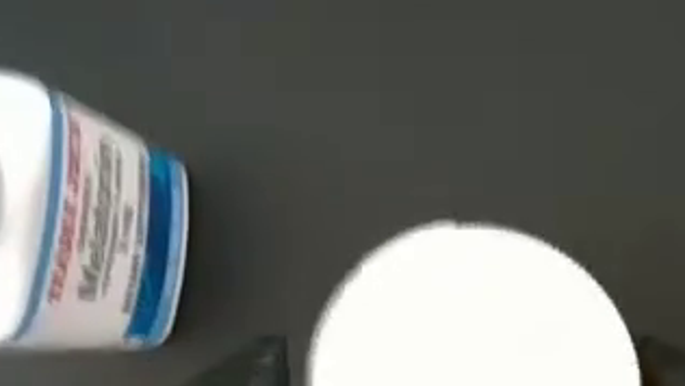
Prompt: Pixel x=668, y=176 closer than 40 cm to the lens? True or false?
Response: true

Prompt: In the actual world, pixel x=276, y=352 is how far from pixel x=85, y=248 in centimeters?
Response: 5.9 cm

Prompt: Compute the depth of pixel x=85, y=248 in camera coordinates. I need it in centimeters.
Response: 13.8 cm

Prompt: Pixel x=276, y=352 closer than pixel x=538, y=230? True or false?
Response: true

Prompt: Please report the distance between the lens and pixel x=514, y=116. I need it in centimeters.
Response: 17.1 cm

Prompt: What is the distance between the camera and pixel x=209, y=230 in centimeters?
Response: 18.3 cm

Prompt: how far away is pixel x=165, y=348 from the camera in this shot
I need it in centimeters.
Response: 17.9 cm

